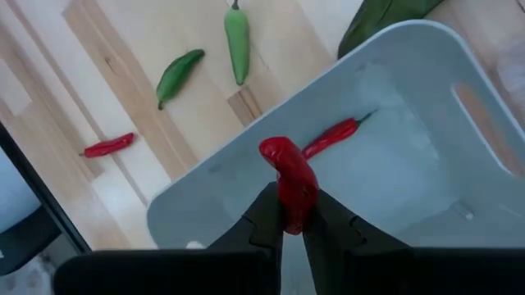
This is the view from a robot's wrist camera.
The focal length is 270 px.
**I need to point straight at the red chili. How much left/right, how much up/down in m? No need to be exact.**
left by 0.00, up by 0.02

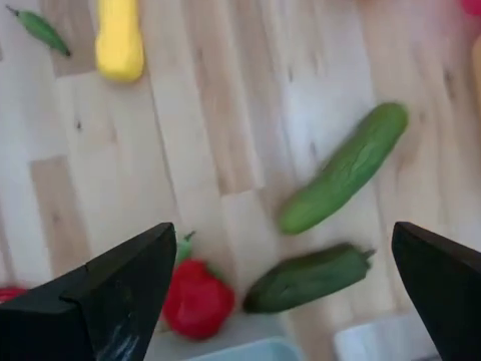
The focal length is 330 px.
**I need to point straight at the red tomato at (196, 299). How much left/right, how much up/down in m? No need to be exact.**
left by 0.06, down by 0.13

